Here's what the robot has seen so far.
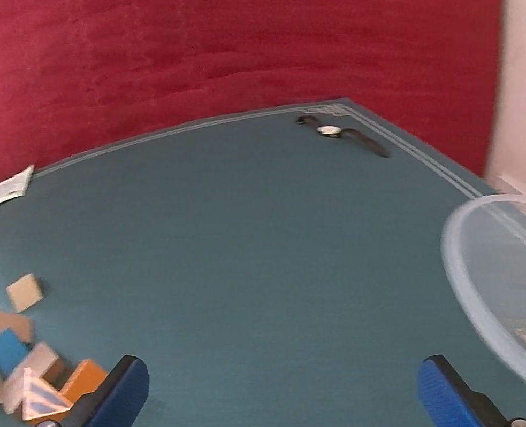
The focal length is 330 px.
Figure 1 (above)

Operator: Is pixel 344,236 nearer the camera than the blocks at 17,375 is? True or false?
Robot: false
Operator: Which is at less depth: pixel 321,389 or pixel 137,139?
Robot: pixel 321,389
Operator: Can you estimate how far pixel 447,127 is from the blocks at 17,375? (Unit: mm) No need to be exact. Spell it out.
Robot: nine hundred thirty-two millimetres
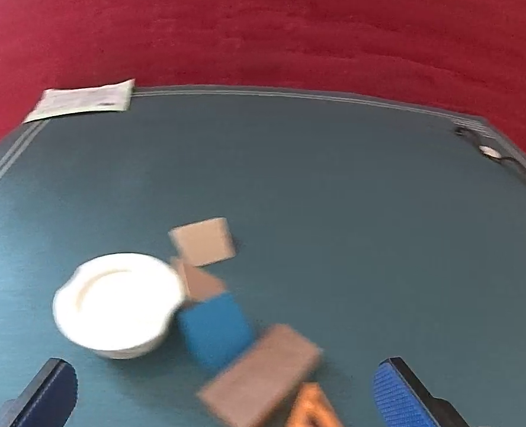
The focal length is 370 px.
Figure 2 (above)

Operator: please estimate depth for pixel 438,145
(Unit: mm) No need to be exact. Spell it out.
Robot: four hundred fifty millimetres
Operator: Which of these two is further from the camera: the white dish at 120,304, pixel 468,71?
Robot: pixel 468,71
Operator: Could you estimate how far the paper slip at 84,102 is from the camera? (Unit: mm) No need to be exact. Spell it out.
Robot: four hundred fifty-five millimetres
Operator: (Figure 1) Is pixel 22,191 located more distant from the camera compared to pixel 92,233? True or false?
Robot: true
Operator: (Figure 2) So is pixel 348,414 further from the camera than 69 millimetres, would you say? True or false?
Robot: true
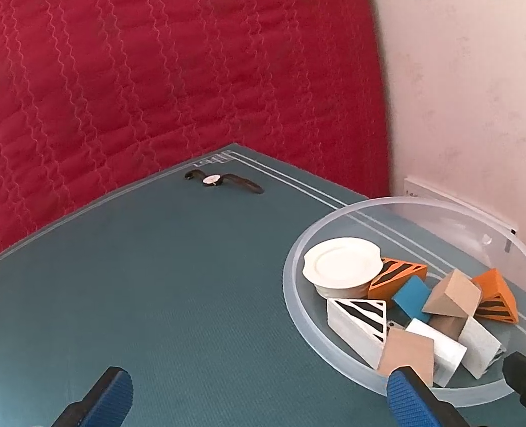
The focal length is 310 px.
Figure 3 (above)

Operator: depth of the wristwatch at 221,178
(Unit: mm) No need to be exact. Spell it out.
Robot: four hundred ninety-one millimetres
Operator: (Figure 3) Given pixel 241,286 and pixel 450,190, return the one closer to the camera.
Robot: pixel 241,286
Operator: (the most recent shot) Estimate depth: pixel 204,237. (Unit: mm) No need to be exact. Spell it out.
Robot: three hundred sixty-nine millimetres
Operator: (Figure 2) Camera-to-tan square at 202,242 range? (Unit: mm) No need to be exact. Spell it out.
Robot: two hundred thirty-four millimetres
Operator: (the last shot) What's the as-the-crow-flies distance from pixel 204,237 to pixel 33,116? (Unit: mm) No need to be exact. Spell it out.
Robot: four hundred sixty-seven millimetres
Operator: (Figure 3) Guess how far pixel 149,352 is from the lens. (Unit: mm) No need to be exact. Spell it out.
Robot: two hundred twenty-five millimetres
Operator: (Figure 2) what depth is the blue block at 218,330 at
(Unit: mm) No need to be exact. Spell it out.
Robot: one hundred seventy-two millimetres
